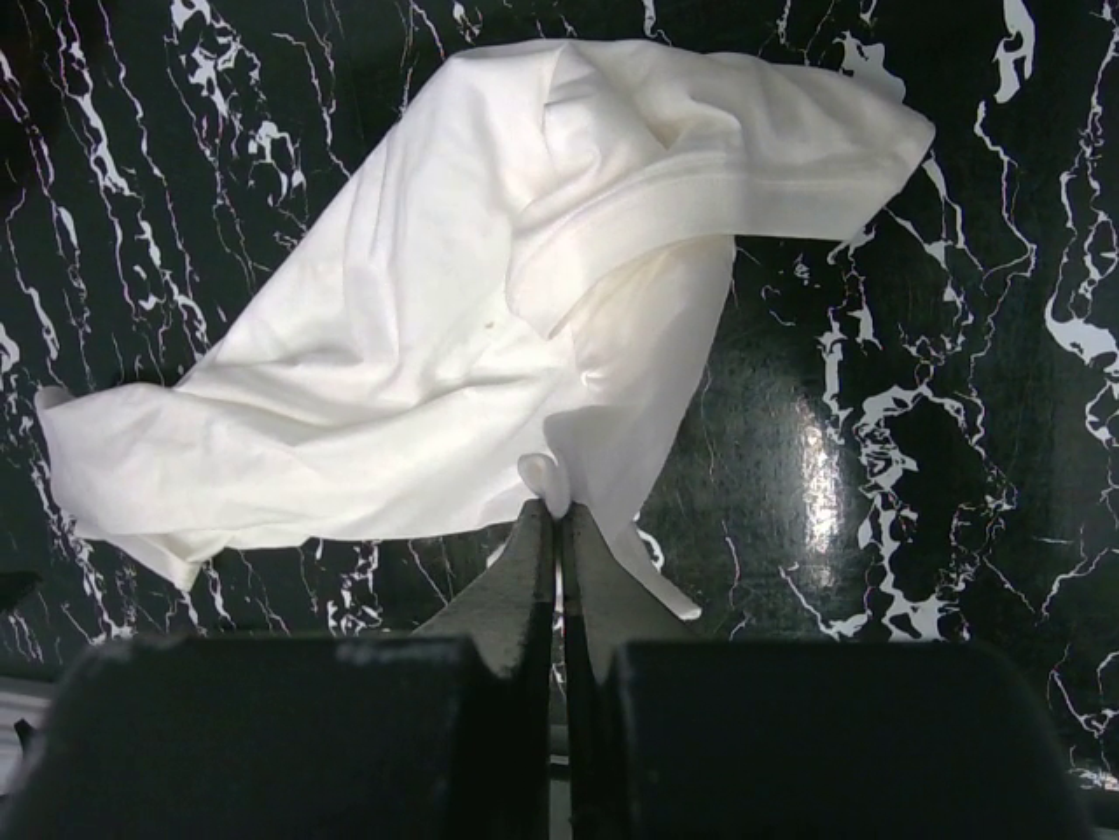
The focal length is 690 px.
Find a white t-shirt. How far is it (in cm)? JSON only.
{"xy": [437, 350], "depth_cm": 36.0}
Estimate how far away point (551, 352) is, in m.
0.33
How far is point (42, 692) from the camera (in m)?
0.64
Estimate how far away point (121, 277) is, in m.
0.45
